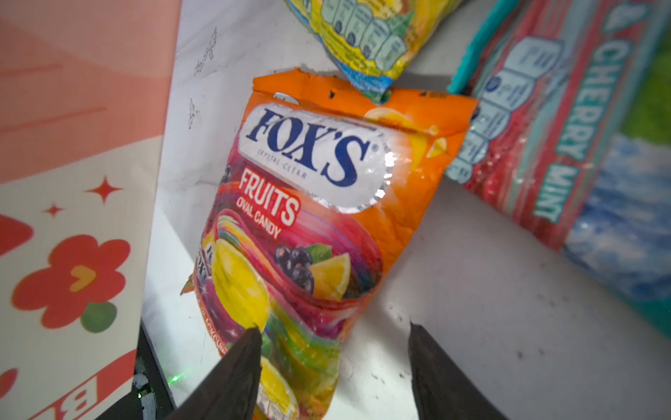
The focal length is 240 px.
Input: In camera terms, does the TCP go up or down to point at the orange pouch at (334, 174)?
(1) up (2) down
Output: 1
